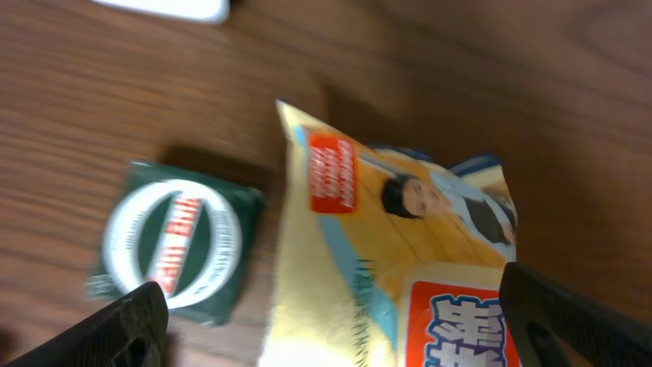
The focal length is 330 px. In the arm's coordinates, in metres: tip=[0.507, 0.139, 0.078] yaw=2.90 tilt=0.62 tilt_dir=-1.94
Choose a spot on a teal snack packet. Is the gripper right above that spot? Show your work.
Teal snack packet: at (177, 241)
Going straight down, the gripper lands at: (315, 290)
Error right in the picture ≈ -0.060 m
Error up in the picture ≈ 0.018 m
Picture right, in the arm's axes = (cos(yaw), sin(yaw)) = (cos(2.90), sin(2.90)) = (-0.971, 0.239)
Picture up, in the arm's axes = (-sin(yaw), cos(yaw)) = (-0.239, -0.971)
Move = error right × picture right + error up × picture up = -0.060 × (-0.971, 0.239) + 0.018 × (-0.239, -0.971) = (0.054, -0.032) m
New position = tip + move = (0.507, 0.139) + (0.054, -0.032) = (0.561, 0.107) m
Length of the move = √(0.054² + (-0.032)²) = 0.063 m
Lined up (within 0.02 m)? 0.063 ≥ 0.02, so no
